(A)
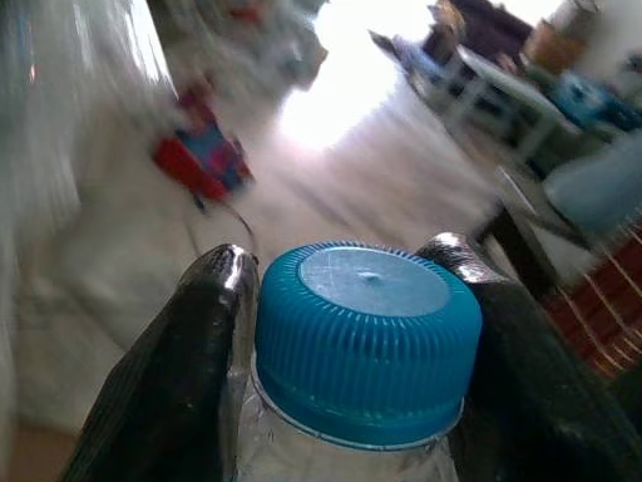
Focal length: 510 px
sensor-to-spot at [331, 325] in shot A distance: 62 millimetres.
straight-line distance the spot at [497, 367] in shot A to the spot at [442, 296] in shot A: 11 millimetres.
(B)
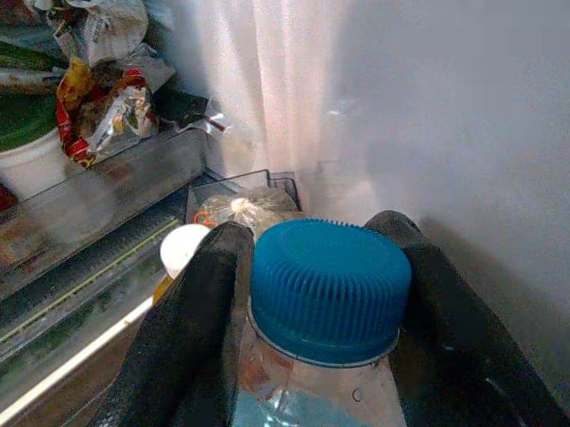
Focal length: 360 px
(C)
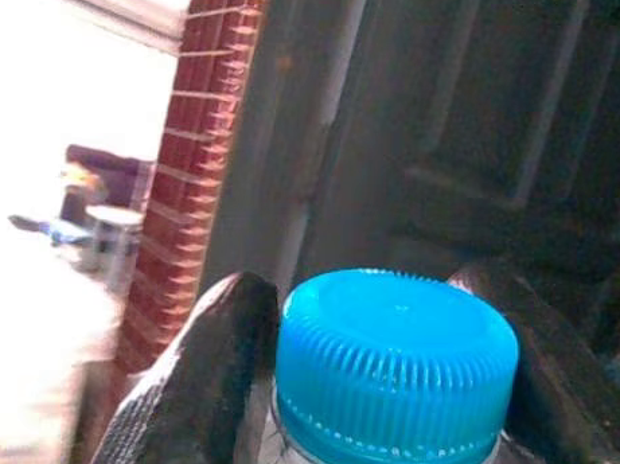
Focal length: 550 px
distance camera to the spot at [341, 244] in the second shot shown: 77 millimetres.
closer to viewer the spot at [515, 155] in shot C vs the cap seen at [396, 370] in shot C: The cap seen at [396, 370] in shot C.
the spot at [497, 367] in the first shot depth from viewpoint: 64 millimetres.
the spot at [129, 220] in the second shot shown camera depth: 479 millimetres.
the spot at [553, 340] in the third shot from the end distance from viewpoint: 66 millimetres.
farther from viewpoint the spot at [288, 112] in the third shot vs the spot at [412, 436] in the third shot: The spot at [288, 112] in the third shot.
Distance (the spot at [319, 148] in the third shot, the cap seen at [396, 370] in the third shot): 620 millimetres.
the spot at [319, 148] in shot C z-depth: 671 millimetres.
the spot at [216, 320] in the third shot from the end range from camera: 65 millimetres.
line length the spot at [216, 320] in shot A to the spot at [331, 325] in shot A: 15 millimetres.
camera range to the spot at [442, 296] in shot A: 69 millimetres.
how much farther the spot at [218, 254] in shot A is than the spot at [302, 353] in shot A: 21 millimetres.
